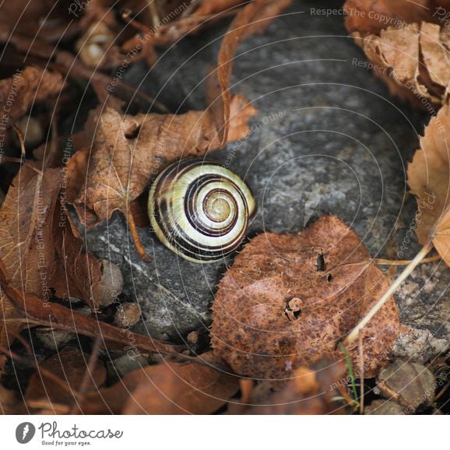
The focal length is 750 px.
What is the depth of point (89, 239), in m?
0.15
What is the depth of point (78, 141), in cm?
15.1
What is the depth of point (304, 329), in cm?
14.5
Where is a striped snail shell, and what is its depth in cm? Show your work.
Pixel: (200, 209)
Endpoints: (152, 184), (245, 234)
Span in pixels = sqrt((245 - 152)**2 + (234 - 184)**2) = 106 px
Actual span ~ 2.1 cm
Distance = focal length * actual span / span in pixels = 750 * 2.1 / 106 = 14.9 cm
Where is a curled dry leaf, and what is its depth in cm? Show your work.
Pixel: (301, 303)
Endpoints: (212, 325), (385, 283)
Span in pixels = sqrt((385 - 212)**2 + (325 - 283)**2) = 178 px
Actual span ~ 3.5 cm
Distance = focal length * actual span / span in pixels = 750 * 3.5 / 178 = 14.7 cm
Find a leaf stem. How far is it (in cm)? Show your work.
Pixel: (388, 293)
Endpoints: (345, 343), (431, 243)
Span in pixels = sqrt((431 - 345)**2 + (343 - 243)**2) = 132 px
Actual span ~ 2.6 cm
Distance = focal length * actual span / span in pixels = 750 * 2.6 / 132 = 14.8 cm
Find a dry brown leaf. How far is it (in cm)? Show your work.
Pixel: (142, 154)
Endpoints: (73, 201), (246, 101)
Span in pixels = sqrt((246 - 73)**2 + (201 - 101)**2) = 200 px
Actual span ~ 4.0 cm
Distance = focal length * actual span / span in pixels = 750 * 4.0 / 200 = 15.0 cm
